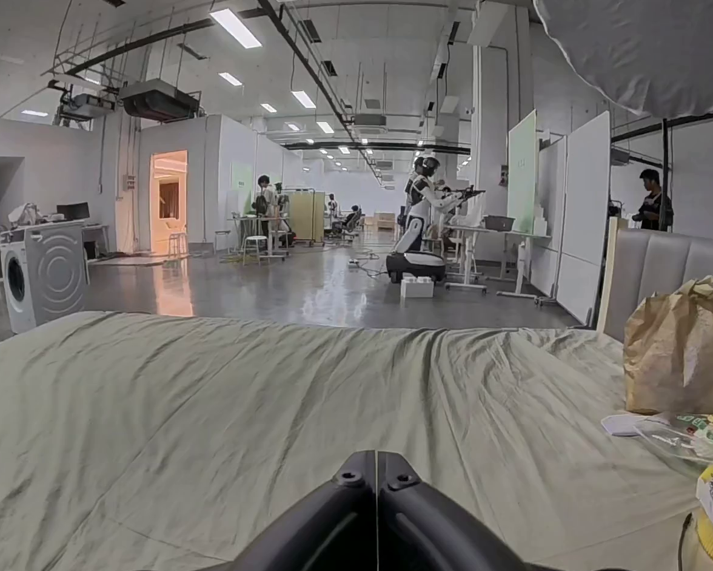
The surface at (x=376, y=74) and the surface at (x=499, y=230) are 5.28 meters apart.
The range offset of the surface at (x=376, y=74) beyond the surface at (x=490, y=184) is 1.40 meters.
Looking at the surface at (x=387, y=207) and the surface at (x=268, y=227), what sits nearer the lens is the surface at (x=268, y=227).
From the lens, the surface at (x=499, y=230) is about 3.59 meters away.
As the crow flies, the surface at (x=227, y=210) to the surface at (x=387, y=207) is 3.34 meters.
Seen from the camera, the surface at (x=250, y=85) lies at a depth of 6.62 meters.
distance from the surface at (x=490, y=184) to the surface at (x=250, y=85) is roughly 5.48 meters
